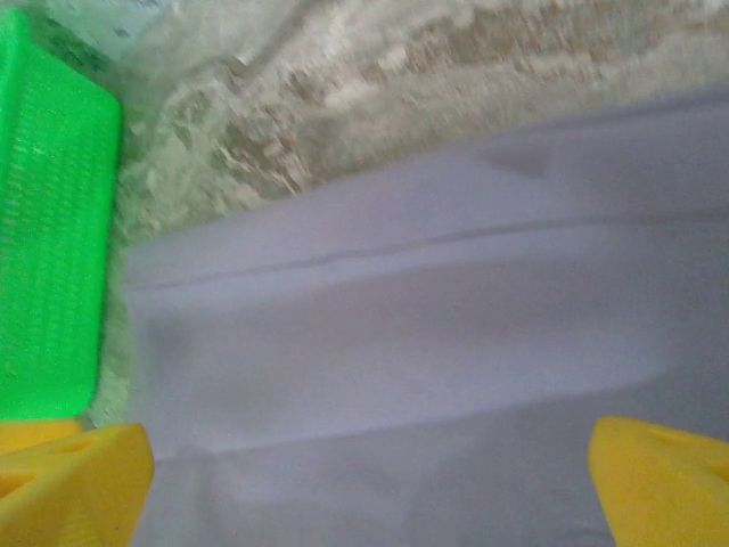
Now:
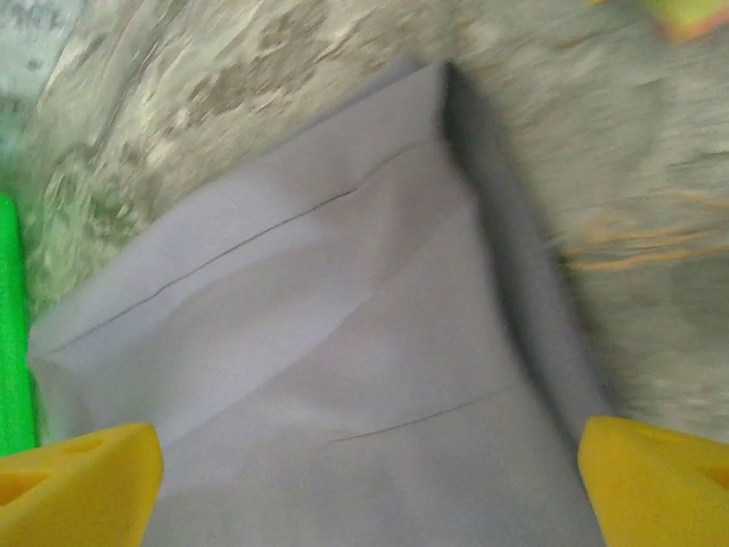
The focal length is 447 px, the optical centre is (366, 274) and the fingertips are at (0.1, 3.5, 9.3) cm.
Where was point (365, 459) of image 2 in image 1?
out of view
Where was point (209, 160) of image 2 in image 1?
[430, 119]
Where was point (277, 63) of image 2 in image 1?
[586, 19]
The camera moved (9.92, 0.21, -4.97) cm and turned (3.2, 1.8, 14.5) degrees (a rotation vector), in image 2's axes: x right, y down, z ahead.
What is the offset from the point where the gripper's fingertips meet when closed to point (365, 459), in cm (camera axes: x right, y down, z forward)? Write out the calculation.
In image 1: out of view, so can't triangulate
Depth by eye ≈ 18.4 cm
Right of the camera = (x - centre x) · depth / focal length = (365 - 366) · 18.4 / 447 = 0.0 cm
Down from the camera = (y - centre y) · depth / focal length = (459 - 274) · 18.4 / 447 = 7.6 cm
Offset = (right, down, depth) - fingertips = (0.0, 7.6, 18.4) - (0.1, 3.5, 9.3) = (-0.1, 4.1, 9.1) cm
If I closed now, would that point be between the fingertips? no
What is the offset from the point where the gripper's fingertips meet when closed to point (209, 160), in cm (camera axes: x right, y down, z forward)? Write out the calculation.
In image 1: (430, 119)
Lens distortion: small
Corrected for the turn = (430, 119) rotated by (-3.2, -1.8, -14.5) degrees = (378, 138)
Shift in x = 378 - 209 = 169 px
Pixels from centre = 378 - 366 = 12 px
Depth = (focal length · move right - pixels from centre · move ahead) / shift = (447 · 9.92 - 12 · (-4.97)) / 169 = (4434.24 - (-59.64)) / 169 = 4493.88 / 169 = 26.6 cm
Right of the camera = (x - centre x) · depth / focal length = (209 - 366) · 26.6 / 447 = -9.3 cm
Down from the camera = (y - centre y) · depth / focal length = (160 - 274) · 26.6 / 447 = -6.8 cm
Offset = (right, down, depth) - fingertips = (-9.3, -6.8, 26.6) - (0.1, 3.5, 9.3) = (-9.4, -10.3, 17.3) cm
If I closed now, would that point be between the fingertips? no
